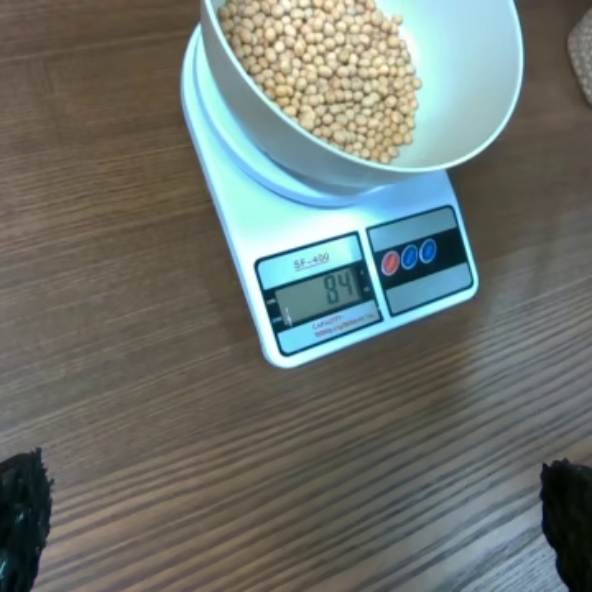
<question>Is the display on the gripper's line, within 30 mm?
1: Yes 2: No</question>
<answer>2</answer>
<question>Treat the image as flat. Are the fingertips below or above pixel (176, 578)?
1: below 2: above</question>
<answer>2</answer>
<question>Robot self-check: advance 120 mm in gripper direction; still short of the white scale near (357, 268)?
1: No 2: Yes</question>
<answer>2</answer>
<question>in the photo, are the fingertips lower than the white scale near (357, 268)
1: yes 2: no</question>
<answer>1</answer>
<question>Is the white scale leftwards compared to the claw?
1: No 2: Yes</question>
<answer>1</answer>
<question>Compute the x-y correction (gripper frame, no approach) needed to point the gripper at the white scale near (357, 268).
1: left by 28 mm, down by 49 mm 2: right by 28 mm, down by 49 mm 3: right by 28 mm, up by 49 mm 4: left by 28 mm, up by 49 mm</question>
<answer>2</answer>
